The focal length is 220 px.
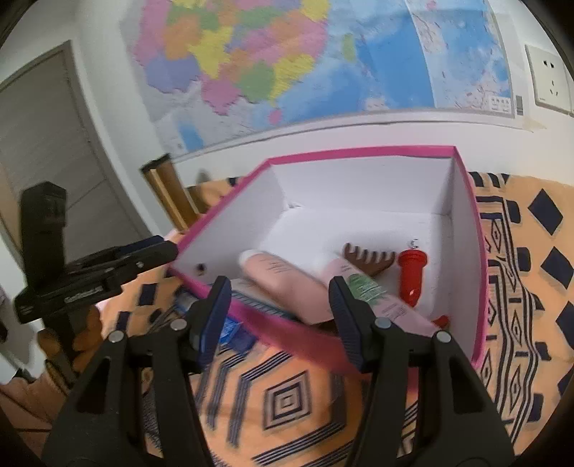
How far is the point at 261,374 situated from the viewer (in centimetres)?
18.9

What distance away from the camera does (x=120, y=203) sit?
3.793 feet

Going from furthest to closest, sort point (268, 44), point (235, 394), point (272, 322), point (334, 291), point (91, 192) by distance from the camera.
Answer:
point (91, 192), point (268, 44), point (235, 394), point (272, 322), point (334, 291)

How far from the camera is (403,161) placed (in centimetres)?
24.0

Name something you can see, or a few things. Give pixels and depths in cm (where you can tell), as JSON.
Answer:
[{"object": "door", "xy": [43, 144]}, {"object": "brown comb", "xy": [370, 259], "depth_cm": 24.4}]

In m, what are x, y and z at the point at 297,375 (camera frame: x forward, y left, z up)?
(0.179, -0.019, -0.145)

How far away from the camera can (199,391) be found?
0.185 metres

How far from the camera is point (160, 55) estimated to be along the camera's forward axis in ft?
1.322

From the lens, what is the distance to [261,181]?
35.4 cm

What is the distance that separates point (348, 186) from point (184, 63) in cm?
47.2

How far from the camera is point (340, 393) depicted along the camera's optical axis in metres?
0.149

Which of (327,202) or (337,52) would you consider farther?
(327,202)

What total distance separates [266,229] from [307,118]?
20.4cm

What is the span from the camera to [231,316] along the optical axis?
0.629ft

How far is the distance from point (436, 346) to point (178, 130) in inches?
27.78

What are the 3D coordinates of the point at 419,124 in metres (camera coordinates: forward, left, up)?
(0.242, -0.199, 0.144)

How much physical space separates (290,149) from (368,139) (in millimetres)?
154

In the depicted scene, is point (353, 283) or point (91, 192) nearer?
point (353, 283)
